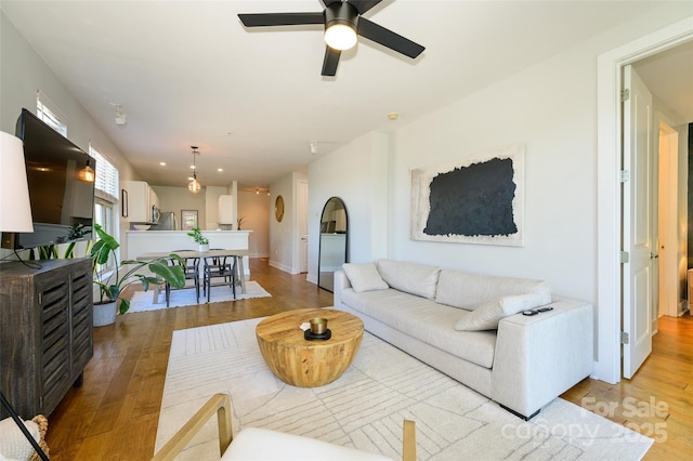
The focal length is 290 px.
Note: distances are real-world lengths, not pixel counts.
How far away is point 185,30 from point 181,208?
9.41 metres

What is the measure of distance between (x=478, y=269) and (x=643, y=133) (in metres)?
1.80

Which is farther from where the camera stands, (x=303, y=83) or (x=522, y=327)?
(x=303, y=83)

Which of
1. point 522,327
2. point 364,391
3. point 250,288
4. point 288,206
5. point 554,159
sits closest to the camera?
point 522,327

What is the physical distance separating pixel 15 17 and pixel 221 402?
2916mm

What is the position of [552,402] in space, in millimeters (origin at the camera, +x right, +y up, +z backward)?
(1401, -1166, -2002)

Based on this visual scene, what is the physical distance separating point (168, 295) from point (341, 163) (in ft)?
11.7

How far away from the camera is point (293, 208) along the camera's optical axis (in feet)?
25.0

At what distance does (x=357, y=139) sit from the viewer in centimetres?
487

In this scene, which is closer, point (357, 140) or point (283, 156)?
point (357, 140)

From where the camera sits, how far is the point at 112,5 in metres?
1.93

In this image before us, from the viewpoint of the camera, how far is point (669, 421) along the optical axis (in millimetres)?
1796

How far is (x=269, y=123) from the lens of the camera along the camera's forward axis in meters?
4.11

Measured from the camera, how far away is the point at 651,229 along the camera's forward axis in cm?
297

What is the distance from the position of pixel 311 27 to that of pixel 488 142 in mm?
2075

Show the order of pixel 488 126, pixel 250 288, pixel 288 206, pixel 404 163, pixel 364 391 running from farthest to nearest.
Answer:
pixel 288 206 → pixel 250 288 → pixel 404 163 → pixel 488 126 → pixel 364 391

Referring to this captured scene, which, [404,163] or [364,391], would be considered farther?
[404,163]

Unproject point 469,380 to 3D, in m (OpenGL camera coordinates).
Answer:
(0.88, -1.08, -2.12)

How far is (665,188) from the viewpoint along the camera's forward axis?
3.78 meters

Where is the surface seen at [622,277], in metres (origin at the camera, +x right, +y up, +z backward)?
(2.08, -0.36, -2.23)

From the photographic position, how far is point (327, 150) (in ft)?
18.5

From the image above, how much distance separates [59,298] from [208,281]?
2955 mm

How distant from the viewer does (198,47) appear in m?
2.37
